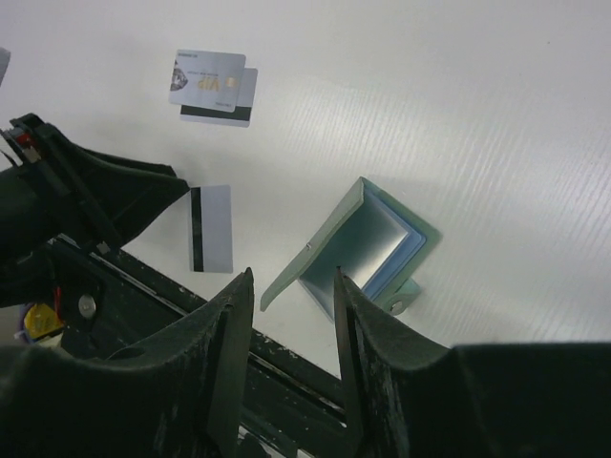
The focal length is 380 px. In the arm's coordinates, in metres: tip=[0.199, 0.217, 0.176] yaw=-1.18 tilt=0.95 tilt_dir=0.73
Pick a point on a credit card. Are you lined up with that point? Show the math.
Credit card: pixel (206, 78)
Going straight down, the gripper lands at: (382, 256)
Gap right in the picture ≈ -0.171 m
Gap up in the picture ≈ 0.168 m
Picture right, in the arm's axes = (cos(yaw), sin(yaw)) = (cos(-1.18), sin(-1.18)) = (0.381, -0.925)
Picture up, in the arm's axes = (-sin(yaw), cos(yaw)) = (0.925, 0.381)
Move = gap right · picture right + gap up · picture up = -0.171 · (0.381, -0.925) + 0.168 · (0.925, 0.381) = (0.090, 0.222) m
Target = tip + move = (0.199, 0.217) + (0.090, 0.222) = (0.289, 0.439) m
Length of the move = √(0.090² + 0.222²) = 0.240 m
Lined up (within 0.02 m)? 0.240 ≥ 0.02, so no
